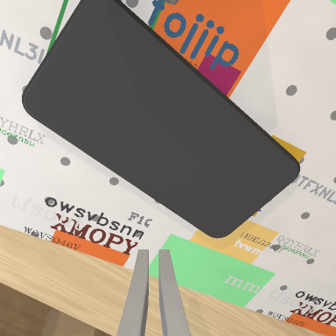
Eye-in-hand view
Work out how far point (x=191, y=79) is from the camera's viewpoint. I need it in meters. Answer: approximately 0.147 meters
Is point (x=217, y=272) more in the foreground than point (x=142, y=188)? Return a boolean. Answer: false
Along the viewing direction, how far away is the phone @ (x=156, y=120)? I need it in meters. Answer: approximately 0.155 meters
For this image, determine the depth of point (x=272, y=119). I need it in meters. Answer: approximately 0.168 meters
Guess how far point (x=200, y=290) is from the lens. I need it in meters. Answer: approximately 0.230 meters
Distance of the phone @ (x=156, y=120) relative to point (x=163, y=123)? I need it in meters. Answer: approximately 0.004 meters
